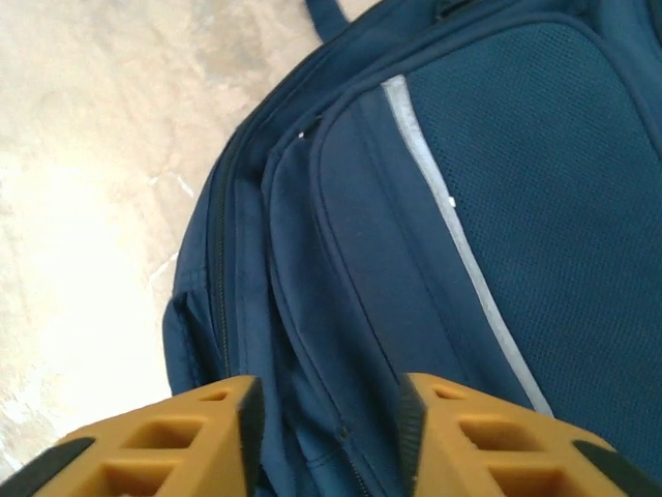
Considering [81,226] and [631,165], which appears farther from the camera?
[81,226]

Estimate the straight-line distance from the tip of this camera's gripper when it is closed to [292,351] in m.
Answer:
0.070

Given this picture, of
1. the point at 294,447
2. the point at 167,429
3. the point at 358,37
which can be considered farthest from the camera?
the point at 358,37

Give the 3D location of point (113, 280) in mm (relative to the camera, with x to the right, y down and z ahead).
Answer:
(-121, 19, 227)

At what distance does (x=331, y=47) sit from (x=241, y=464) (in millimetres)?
185

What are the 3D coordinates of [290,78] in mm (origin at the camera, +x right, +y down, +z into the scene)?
(-18, -78, 189)

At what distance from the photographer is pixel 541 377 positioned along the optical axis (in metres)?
0.166

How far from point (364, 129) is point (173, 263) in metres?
0.136

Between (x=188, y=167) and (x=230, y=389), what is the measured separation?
0.605ft

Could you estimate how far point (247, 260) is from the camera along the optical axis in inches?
6.34

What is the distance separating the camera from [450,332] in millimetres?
158

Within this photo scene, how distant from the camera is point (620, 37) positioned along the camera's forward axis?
19.4 centimetres

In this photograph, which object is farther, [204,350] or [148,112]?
[148,112]

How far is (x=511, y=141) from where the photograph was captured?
0.565 ft

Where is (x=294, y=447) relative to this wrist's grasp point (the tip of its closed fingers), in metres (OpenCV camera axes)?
(-0.014, 0.045, 0.065)

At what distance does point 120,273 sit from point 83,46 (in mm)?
137

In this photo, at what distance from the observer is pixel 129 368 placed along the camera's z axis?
22.3cm

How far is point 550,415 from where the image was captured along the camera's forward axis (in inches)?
6.49

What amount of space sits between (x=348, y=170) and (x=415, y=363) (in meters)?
0.079

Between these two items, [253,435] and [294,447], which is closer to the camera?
[253,435]

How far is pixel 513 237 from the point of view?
170mm

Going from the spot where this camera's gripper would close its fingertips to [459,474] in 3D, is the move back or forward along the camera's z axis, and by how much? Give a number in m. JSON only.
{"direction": "back", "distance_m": 0.039}

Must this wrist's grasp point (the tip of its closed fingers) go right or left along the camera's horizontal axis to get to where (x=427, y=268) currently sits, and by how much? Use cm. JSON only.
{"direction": "right", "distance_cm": 3.8}

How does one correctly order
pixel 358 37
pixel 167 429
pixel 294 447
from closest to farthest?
pixel 167 429 → pixel 294 447 → pixel 358 37

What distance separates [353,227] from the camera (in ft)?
0.512

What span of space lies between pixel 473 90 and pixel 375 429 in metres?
0.143

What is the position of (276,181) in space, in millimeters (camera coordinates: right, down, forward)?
(-21, -26, 165)
